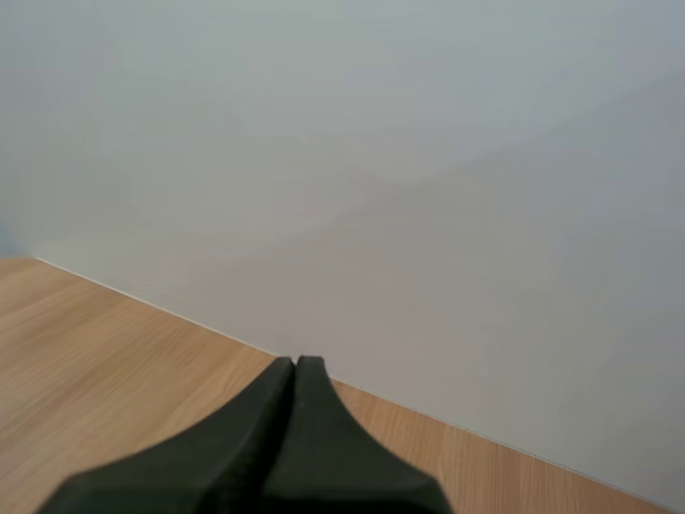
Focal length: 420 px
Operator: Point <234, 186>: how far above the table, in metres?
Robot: roughly 0.206 metres
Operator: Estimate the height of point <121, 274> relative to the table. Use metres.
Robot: roughly 0.031 metres
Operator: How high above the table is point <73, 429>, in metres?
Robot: roughly 0.000 metres
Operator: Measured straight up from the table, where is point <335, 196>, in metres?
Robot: roughly 0.225 metres
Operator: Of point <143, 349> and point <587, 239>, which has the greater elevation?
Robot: point <587, 239>
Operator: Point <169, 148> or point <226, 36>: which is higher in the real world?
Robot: point <226, 36>
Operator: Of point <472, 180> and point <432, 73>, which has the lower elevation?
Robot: point <472, 180>
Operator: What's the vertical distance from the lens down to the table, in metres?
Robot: roughly 0.358 metres
